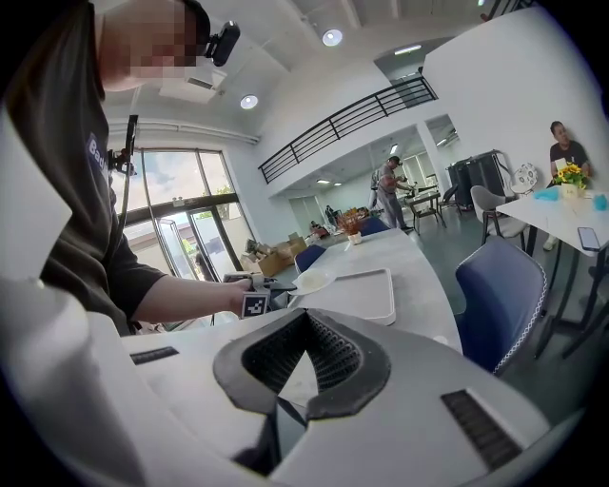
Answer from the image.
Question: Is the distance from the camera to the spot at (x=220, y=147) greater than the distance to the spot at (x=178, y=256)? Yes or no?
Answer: Yes

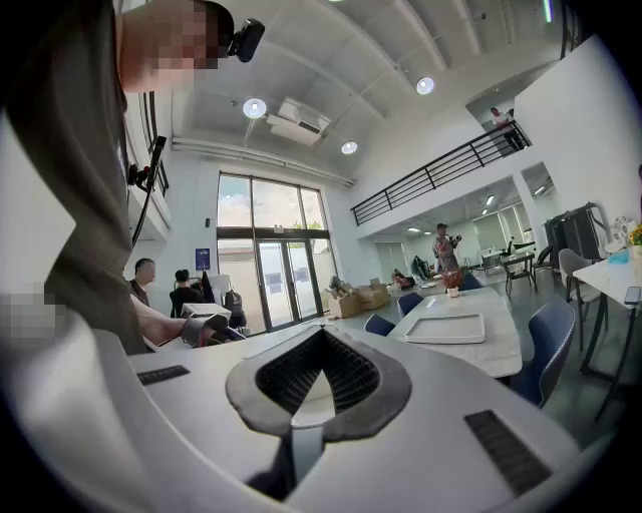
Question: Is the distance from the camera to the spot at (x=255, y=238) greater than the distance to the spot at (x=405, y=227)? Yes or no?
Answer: No

